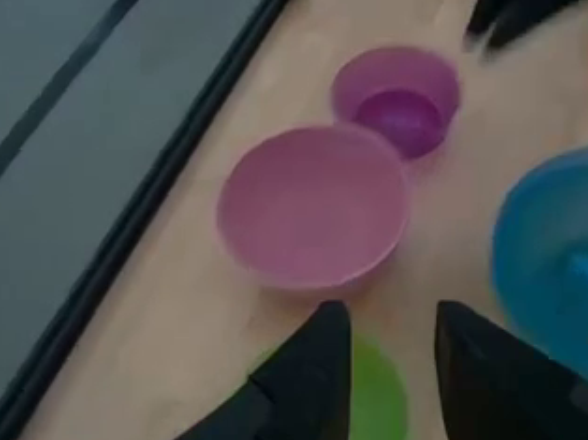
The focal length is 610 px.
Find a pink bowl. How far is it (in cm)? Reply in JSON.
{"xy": [315, 190], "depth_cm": 52.0}
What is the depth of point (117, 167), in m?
1.56
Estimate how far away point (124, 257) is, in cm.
53.1
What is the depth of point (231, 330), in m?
0.49
